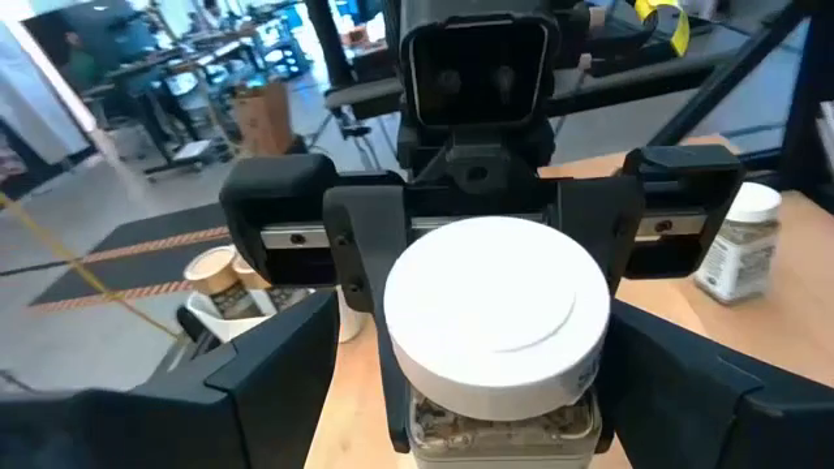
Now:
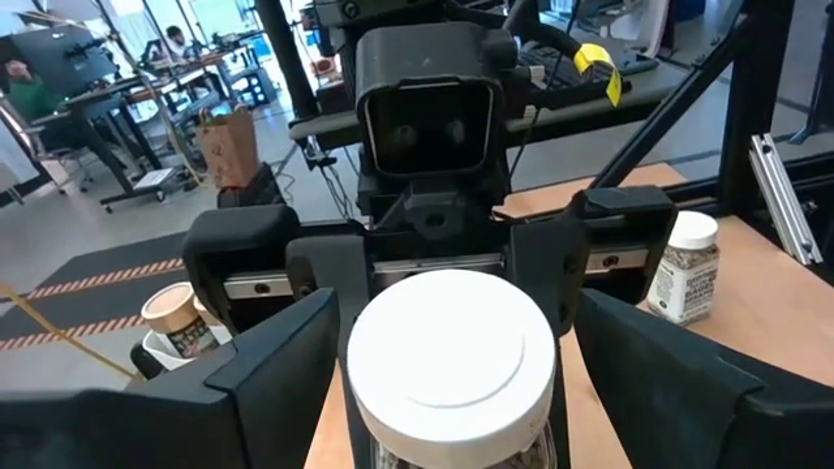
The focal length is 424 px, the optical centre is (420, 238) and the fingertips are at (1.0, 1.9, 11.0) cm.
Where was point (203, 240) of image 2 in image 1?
[241, 186]
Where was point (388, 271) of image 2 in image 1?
[427, 227]
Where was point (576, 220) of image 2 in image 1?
[631, 179]
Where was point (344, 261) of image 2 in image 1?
[382, 212]
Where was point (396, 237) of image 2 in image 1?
[436, 192]
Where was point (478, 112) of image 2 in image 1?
[531, 56]
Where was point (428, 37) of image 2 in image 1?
out of view
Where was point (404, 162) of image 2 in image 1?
[447, 112]
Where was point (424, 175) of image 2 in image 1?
[467, 126]
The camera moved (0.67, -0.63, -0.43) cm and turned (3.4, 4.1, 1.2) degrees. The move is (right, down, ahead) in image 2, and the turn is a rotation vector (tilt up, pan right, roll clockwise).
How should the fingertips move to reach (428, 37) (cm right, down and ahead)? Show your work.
In image 1: out of view, so can't triangulate
Estimated depth ≈ 14.9 cm
Right of the camera = (x - centre x) · depth / focal length = (428 - 420) · 14.9 / 424 = 0.3 cm
Down from the camera = (y - centre y) · depth / focal length = (37 - 238) · 14.9 / 424 = -7.1 cm
From the fingertips = (right, down, depth) - fingertips = (0.3, -7.1, 14.9) - (1.0, 1.9, 11.0) = (-0.7, -9.0, 3.9) cm
Is that point where the fingertips would close? no
